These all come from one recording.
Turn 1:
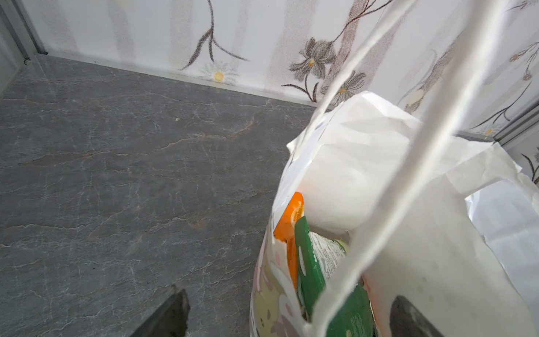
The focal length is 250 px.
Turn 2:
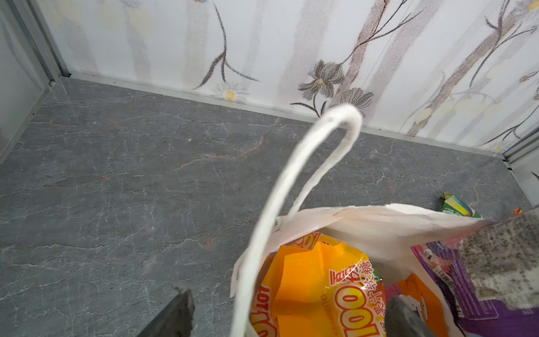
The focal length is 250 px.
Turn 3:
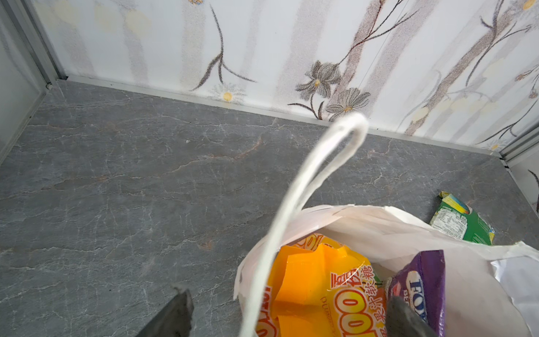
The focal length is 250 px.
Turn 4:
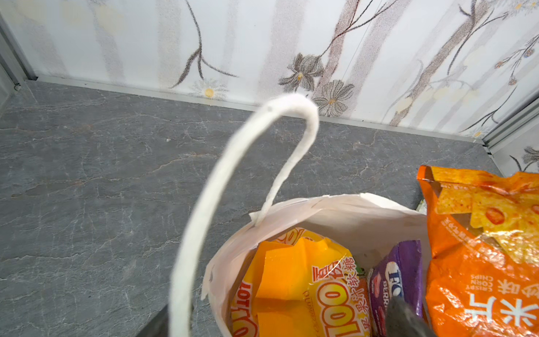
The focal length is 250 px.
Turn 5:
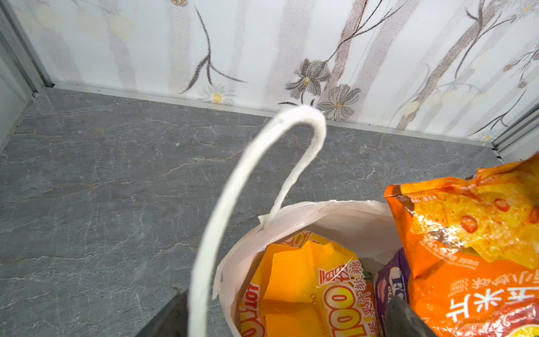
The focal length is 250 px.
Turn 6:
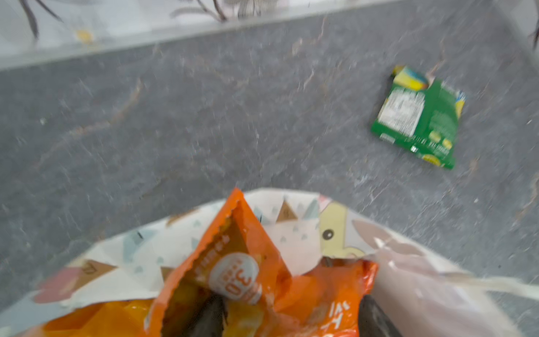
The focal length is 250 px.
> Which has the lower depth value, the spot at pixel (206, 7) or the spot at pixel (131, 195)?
The spot at pixel (131, 195).
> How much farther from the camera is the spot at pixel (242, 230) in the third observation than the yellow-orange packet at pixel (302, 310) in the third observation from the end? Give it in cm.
20.0 centimetres.
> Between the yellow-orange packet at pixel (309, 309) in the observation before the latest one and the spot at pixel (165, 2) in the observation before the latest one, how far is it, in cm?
45.5 centimetres.
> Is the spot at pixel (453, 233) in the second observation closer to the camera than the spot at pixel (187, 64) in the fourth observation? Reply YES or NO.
YES.
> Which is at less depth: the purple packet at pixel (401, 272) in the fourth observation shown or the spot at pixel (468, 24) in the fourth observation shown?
The purple packet at pixel (401, 272) in the fourth observation shown.
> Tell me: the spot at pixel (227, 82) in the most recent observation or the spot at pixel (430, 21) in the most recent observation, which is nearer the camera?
The spot at pixel (227, 82) in the most recent observation.
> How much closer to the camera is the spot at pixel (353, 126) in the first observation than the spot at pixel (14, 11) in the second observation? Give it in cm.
21.0 centimetres.
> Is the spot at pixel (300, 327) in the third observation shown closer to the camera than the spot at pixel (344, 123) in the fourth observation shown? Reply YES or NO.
YES.
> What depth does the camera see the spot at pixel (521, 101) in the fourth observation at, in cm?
65.5 centimetres.
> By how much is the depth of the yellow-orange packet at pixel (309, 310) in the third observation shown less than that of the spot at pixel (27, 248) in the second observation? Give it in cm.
12.5 centimetres.
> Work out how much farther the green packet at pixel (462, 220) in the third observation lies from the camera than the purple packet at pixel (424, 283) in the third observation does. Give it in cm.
30.9 centimetres.
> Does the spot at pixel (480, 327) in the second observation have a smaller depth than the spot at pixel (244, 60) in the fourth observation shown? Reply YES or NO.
YES.
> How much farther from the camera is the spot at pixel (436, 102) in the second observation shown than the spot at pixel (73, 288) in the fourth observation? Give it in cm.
27.1 centimetres.
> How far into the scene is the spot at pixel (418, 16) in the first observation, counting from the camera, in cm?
45.5 centimetres.
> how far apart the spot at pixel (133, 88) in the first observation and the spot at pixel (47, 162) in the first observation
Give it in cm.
16.8 centimetres.
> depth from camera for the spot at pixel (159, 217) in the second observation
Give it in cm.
37.5 centimetres.
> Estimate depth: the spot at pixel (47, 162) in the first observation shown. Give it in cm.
34.9 centimetres.
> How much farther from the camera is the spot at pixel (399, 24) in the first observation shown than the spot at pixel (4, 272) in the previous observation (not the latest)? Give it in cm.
15.3 centimetres.
